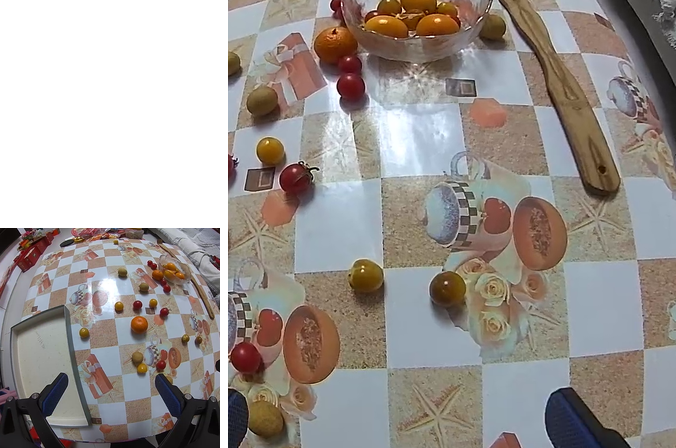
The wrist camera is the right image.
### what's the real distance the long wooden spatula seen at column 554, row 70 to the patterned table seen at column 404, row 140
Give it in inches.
5.9 in

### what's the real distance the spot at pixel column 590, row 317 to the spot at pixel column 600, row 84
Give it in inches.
8.2 in

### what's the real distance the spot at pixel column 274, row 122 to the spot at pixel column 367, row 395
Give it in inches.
9.0 in

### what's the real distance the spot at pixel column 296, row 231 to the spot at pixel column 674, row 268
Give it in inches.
11.5 in

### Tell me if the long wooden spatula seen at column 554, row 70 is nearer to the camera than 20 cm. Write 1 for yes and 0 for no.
0

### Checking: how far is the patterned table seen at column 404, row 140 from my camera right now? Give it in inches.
10.4 in

